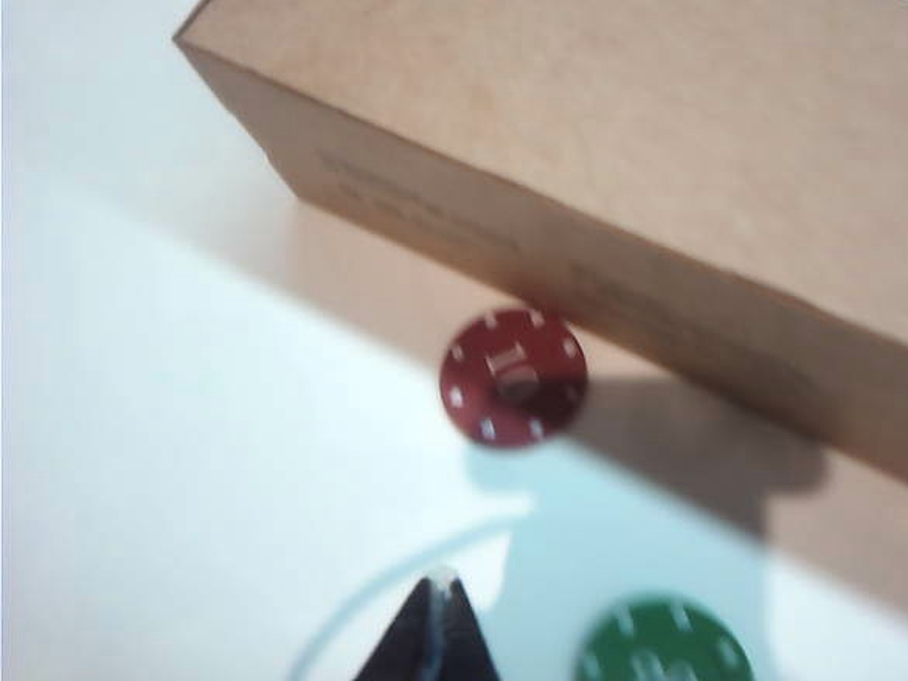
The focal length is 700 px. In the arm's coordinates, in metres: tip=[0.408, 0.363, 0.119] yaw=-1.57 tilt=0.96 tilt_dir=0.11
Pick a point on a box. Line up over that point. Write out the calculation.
Box: pixel (652, 169)
Where the gripper would land: (521, 592)
Offset right in the picture ≈ 0.032 m
Offset up in the picture ≈ 0.068 m
Picture right, in the arm's axes = (cos(yaw), sin(yaw)) = (cos(-1.57), sin(-1.57)) = (0.001, -1.000)
Picture up, in the arm's axes = (-sin(yaw), cos(yaw)) = (1.000, 0.001)
Move = offset right · picture right + offset up · picture up = 0.032 · (0.001, -1.000) + 0.068 · (1.000, 0.001) = (0.068, -0.032) m
Goal = tip + move = (0.408, 0.363) + (0.068, -0.032) = (0.476, 0.331) m
Length of the move = √(0.068² + (-0.032)²) = 0.075 m
Lined up already (within 0.02 m)? 0.075 ≥ 0.02, so no
